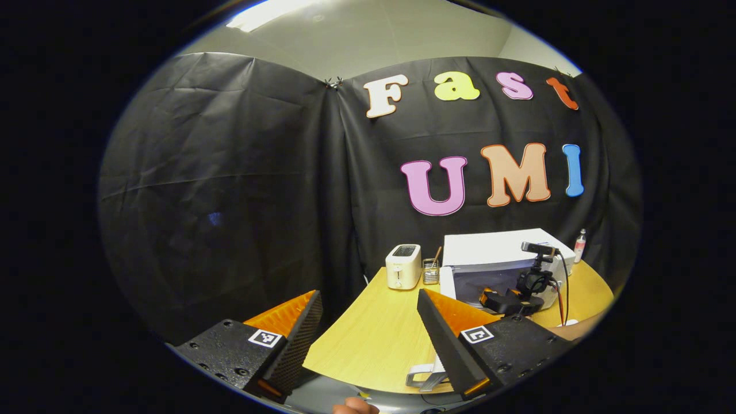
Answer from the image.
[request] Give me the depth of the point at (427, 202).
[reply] The camera is 81.6 centimetres from the point at (427, 202).
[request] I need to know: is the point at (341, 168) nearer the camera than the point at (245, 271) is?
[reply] No
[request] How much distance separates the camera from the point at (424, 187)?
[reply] It's about 81.0 centimetres away.
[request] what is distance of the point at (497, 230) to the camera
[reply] Maybe 67.1 centimetres.
